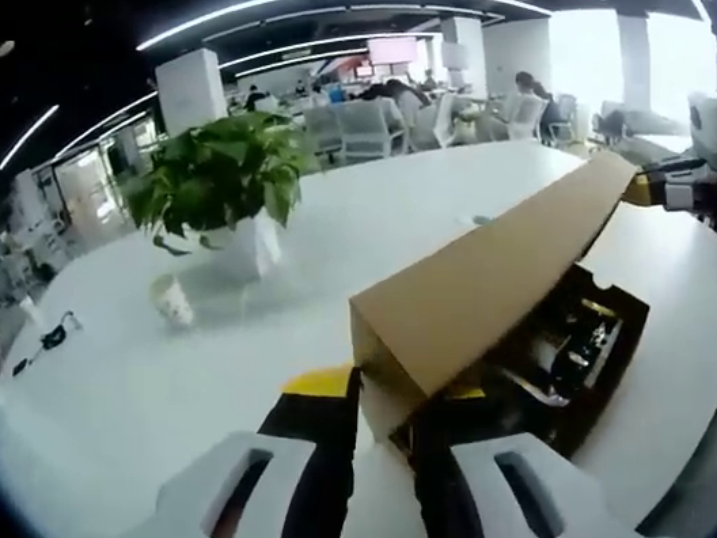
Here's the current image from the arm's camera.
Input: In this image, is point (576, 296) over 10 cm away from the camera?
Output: yes
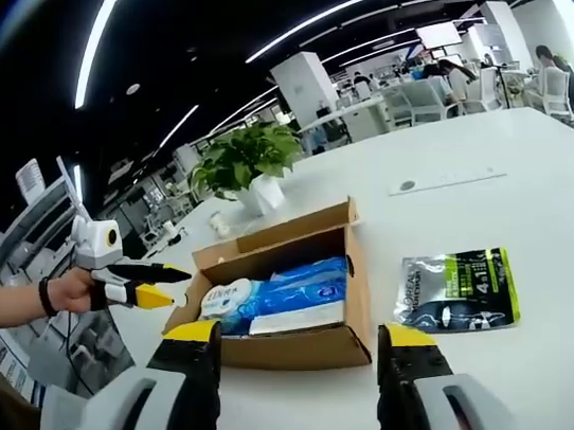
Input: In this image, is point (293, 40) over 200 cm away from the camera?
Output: yes
